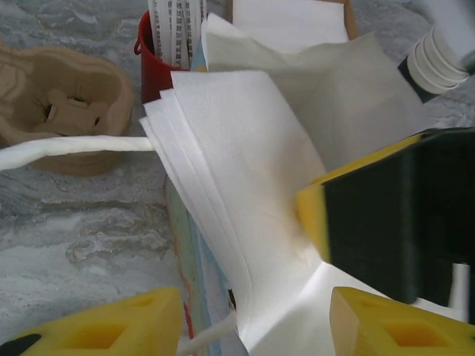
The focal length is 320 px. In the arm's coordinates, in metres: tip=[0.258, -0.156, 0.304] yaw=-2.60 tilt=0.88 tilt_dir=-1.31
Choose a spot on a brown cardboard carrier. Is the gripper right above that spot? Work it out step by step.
Brown cardboard carrier: pixel (48, 91)
Where the gripper would land: (173, 312)
Gap right in the image: about -0.147 m
Gap up in the image: about 0.205 m
Image right, in the arm's axes = (cos(yaw), sin(yaw)) = (cos(-2.60), sin(-2.60)) = (-0.857, -0.516)
Image up, in the arm's axes = (-sin(yaw), cos(yaw)) = (0.516, -0.857)
Move = gap right * image right + gap up * image up = -0.147 * (-0.857, -0.516) + 0.205 * (0.516, -0.857) = (0.232, -0.100) m
Goal = tip + move = (0.258, -0.156) + (0.232, -0.100) = (0.490, -0.256) m
Length of the move = sqrt(0.232^2 + (-0.100)^2) = 0.253 m
Lined up (within 0.02 m)? 0.253 >= 0.02, so no
